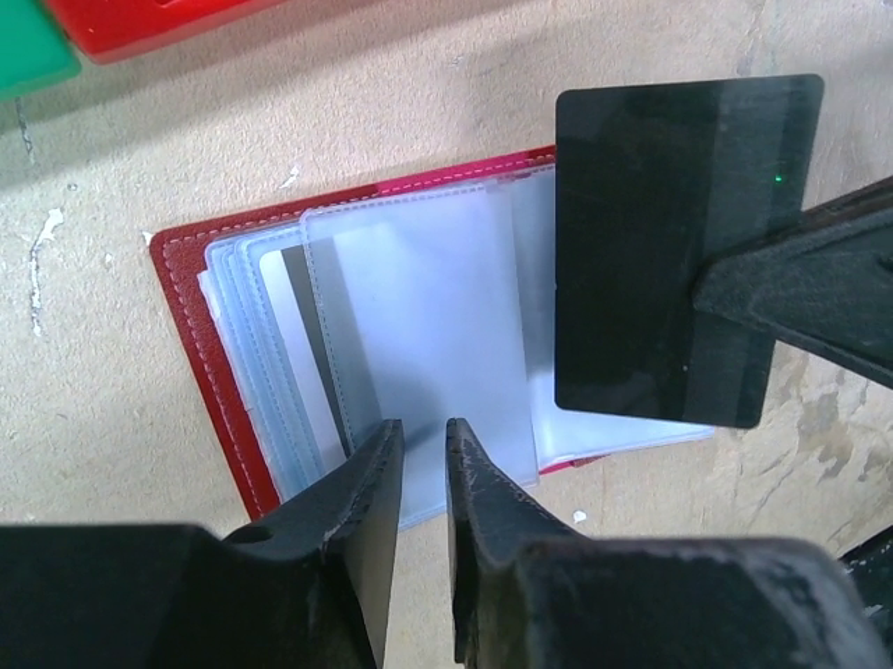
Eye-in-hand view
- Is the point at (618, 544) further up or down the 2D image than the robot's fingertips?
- Down
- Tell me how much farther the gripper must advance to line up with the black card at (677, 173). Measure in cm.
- About 2.8 centimeters
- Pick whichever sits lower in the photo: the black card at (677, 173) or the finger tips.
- The finger tips
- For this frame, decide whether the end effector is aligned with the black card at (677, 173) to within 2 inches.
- No
